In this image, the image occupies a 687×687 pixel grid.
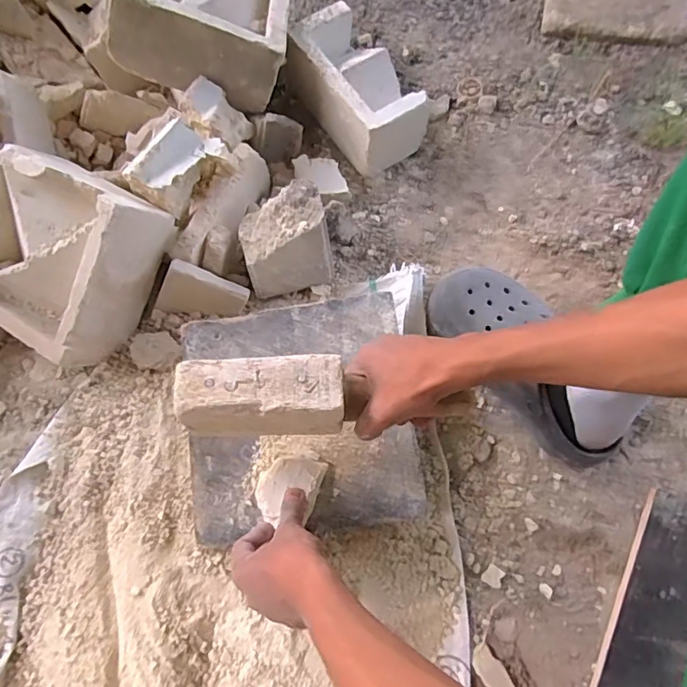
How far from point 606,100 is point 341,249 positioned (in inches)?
17.45

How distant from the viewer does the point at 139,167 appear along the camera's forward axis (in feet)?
1.951

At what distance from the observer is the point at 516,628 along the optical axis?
1.875ft

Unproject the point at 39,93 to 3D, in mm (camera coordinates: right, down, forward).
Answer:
(-424, -349, 735)

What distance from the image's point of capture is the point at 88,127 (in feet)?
2.464

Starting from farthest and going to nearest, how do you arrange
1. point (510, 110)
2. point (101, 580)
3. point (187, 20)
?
point (510, 110), point (187, 20), point (101, 580)

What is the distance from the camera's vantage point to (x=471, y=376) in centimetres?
40.2

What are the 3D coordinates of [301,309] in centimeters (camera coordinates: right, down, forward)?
(-4.8, -3.9, 60.0)

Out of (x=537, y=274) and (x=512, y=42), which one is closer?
(x=537, y=274)

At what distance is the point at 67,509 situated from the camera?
57.9 centimetres

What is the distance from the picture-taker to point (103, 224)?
54.9 cm

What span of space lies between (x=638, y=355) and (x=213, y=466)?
1.359 ft

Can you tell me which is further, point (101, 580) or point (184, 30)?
point (184, 30)

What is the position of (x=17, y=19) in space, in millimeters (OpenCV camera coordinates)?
(-473, -471, 765)

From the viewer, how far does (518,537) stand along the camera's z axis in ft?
1.971

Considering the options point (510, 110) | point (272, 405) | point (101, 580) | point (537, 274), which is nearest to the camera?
point (272, 405)

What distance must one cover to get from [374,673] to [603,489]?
0.421 meters

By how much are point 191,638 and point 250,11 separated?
0.728m

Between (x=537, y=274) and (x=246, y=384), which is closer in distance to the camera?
(x=246, y=384)

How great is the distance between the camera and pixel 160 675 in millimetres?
494

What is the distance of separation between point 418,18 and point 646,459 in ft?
2.329

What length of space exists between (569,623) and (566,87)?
709 mm

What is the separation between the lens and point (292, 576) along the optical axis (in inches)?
15.83
